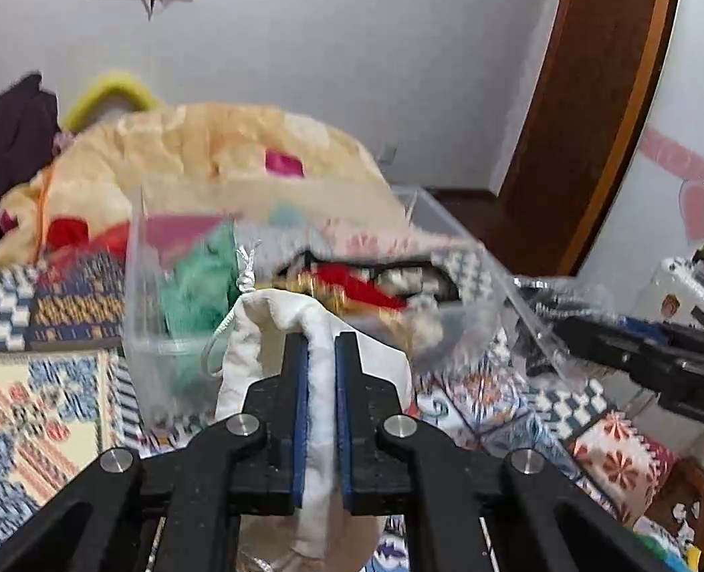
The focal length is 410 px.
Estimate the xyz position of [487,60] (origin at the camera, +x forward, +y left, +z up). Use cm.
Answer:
(185.4, -73.9, 116.6)

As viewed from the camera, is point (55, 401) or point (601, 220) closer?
point (55, 401)

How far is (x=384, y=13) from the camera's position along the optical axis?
4.823 ft

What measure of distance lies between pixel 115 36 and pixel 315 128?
909 millimetres

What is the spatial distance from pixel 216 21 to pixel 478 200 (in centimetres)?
184.4

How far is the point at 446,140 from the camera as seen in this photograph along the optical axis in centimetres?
208.0

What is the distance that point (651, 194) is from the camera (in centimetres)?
107.4

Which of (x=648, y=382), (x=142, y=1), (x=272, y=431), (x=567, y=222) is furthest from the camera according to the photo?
(x=567, y=222)

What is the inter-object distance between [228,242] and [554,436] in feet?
0.907

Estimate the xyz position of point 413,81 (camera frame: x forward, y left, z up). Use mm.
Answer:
(1756, -305, 954)

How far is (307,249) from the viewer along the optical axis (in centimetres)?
30.1

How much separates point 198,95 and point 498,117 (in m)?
1.662

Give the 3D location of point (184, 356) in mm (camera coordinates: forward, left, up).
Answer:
(181, 78, -35)

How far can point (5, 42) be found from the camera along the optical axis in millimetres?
844

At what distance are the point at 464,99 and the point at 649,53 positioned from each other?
114.0 cm

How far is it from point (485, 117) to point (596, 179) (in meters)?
0.725

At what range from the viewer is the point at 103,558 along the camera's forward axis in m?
0.042

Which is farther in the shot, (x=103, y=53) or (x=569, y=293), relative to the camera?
(x=103, y=53)

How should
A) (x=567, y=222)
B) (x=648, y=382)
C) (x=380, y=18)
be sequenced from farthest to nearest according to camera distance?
1. (x=567, y=222)
2. (x=380, y=18)
3. (x=648, y=382)

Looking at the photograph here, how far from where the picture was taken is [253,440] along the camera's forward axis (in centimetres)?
7.5

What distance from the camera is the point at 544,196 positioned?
2106 mm

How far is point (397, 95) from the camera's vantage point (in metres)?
1.768

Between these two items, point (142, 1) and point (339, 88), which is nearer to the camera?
point (142, 1)
